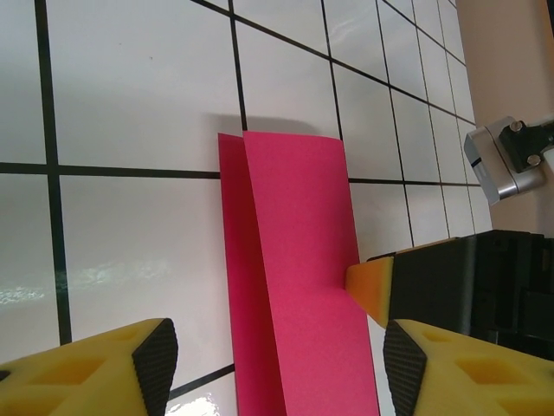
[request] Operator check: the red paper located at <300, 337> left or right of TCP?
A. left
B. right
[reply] B. right
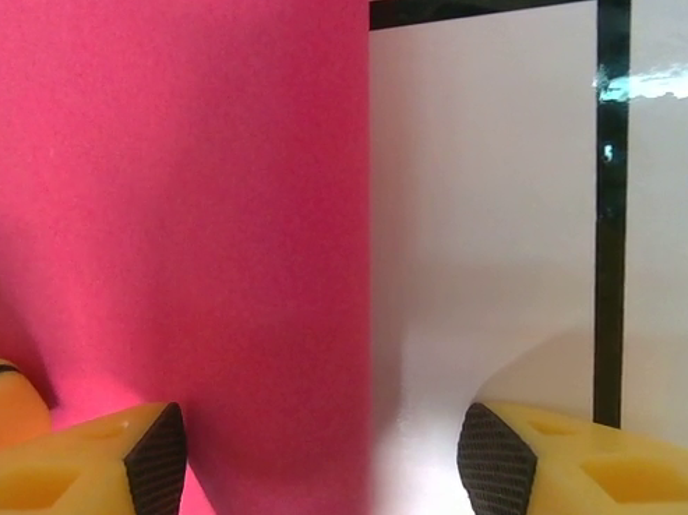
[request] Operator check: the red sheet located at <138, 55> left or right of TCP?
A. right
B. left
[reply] B. left
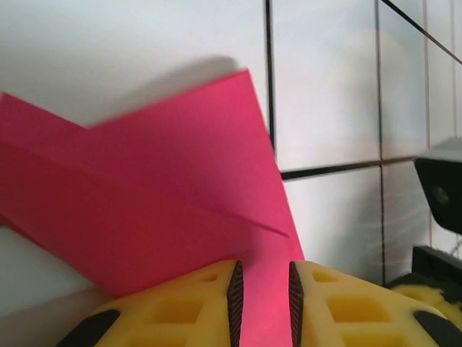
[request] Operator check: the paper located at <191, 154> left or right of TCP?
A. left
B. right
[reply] A. left
